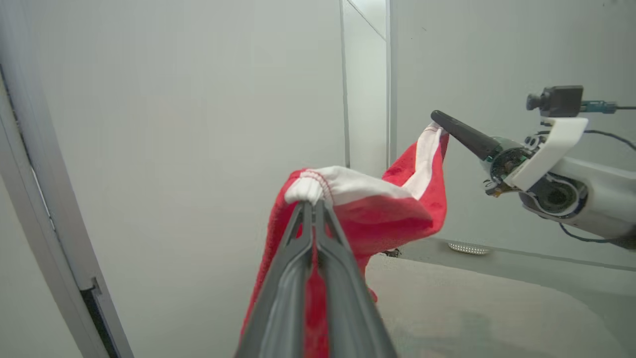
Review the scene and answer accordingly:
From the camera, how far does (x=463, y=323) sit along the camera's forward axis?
1.329 feet

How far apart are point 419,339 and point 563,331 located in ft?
0.850

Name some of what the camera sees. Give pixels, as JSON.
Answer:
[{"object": "raised garment", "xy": [392, 219]}]

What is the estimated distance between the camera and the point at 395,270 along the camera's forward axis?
1.882ft

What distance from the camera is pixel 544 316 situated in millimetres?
424

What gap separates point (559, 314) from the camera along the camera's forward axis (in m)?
0.427

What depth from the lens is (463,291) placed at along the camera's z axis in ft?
1.626

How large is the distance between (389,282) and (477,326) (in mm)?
171

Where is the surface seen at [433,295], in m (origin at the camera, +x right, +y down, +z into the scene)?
(0.231, 0.215, 0.483)

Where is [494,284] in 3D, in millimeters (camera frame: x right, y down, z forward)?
(386, 213, 523)

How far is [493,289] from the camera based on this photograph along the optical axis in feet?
1.655

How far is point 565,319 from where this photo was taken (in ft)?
1.358

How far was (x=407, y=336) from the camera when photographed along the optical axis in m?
0.381
